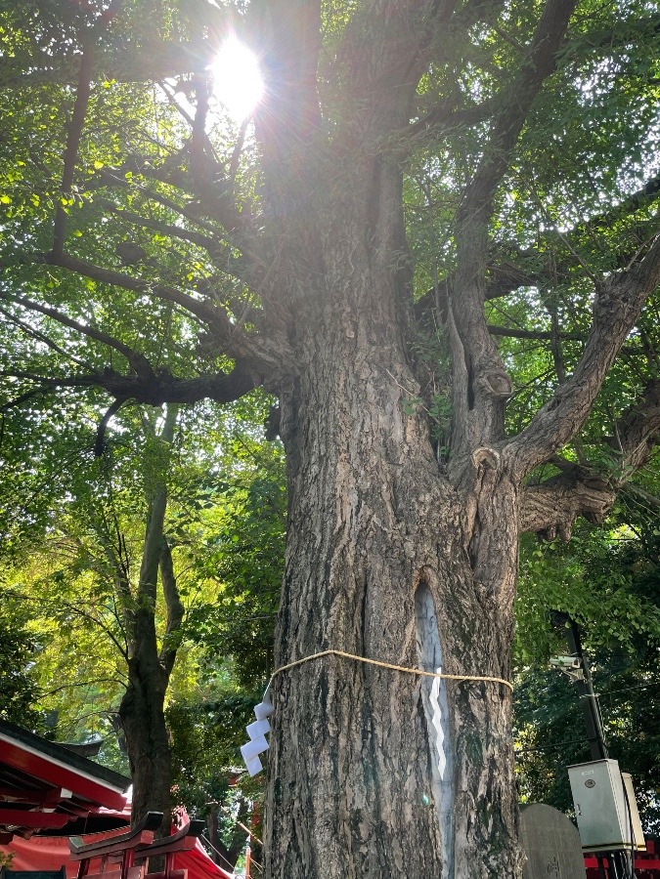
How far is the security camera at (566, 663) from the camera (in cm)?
920.3
